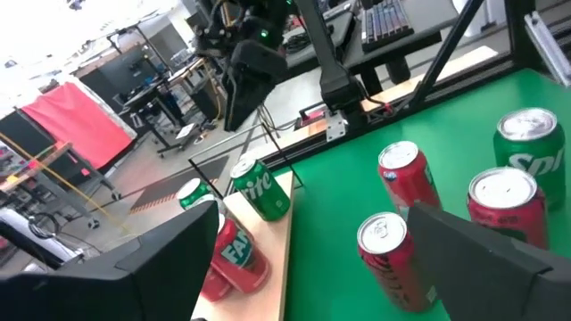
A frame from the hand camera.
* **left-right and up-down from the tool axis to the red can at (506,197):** Right: 19.6 centimetres, down: 6.8 centimetres
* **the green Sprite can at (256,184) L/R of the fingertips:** Left
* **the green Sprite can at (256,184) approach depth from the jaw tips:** 35.6 centimetres
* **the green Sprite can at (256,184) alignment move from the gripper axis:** Left: 6.5 centimetres, down: 14.7 centimetres
